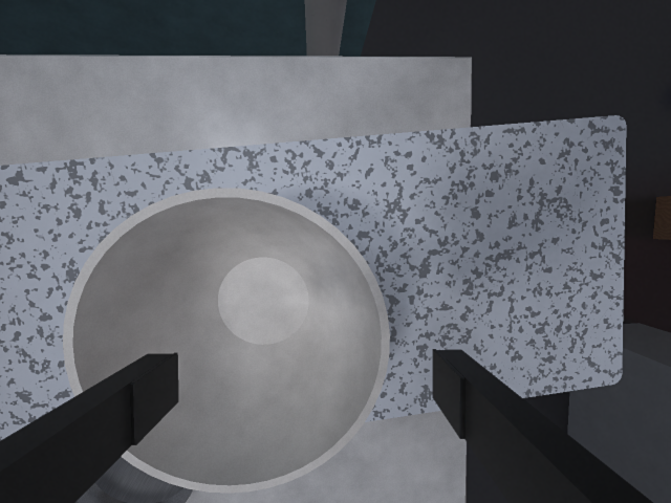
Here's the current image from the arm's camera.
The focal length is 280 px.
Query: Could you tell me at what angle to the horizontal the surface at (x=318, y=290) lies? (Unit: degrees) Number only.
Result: 52
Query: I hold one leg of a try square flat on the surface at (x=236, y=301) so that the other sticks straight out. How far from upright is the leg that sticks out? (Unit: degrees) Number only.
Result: 0
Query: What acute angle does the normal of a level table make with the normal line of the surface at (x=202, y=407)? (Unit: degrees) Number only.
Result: 65
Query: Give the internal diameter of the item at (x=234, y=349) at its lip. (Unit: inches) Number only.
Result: 6.2
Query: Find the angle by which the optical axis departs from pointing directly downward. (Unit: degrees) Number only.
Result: 8
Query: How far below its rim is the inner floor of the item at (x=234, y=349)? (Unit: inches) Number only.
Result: 3.5
